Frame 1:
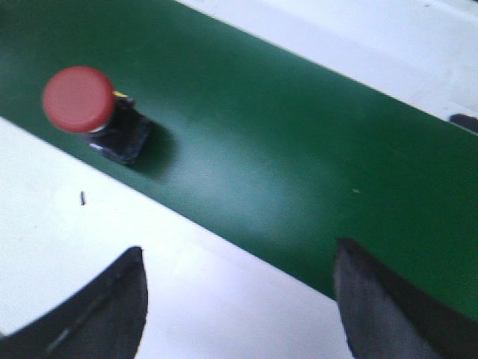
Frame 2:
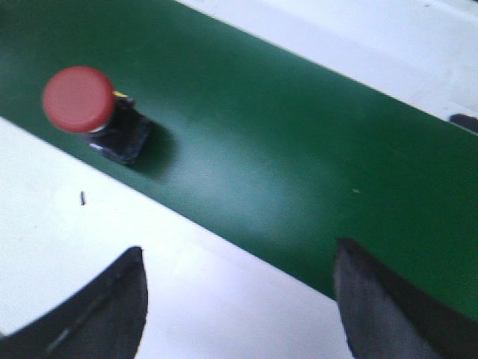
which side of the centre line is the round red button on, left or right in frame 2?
left
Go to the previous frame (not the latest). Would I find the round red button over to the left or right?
left
